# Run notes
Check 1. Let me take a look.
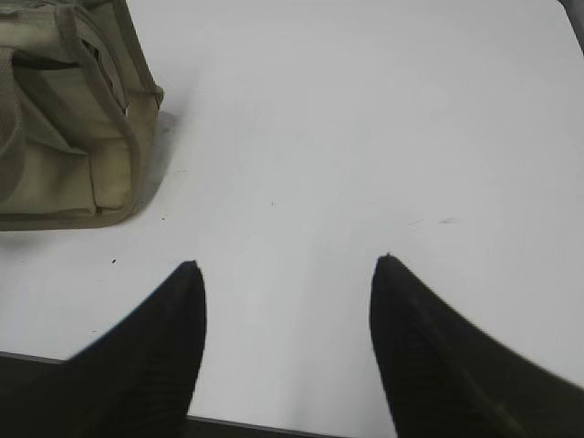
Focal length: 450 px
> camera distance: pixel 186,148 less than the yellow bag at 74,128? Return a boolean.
false
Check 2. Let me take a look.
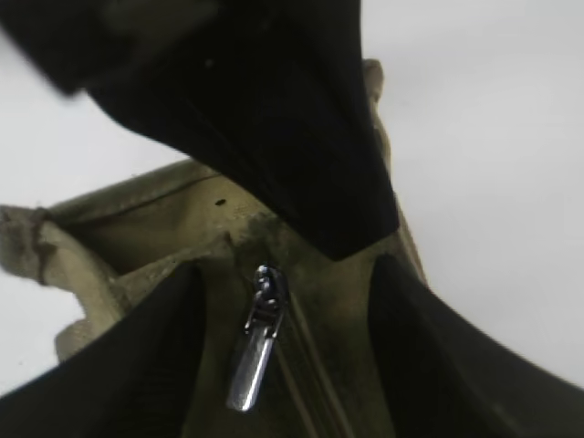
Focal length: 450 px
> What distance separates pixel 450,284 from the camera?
0.318 m
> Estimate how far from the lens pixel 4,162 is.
0.320 m
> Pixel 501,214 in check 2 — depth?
0.333 m
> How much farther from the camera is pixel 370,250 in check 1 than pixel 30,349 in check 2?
0.084 m
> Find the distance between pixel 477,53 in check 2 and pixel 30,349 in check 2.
0.389 m
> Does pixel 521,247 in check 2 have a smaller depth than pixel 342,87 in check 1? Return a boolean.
true
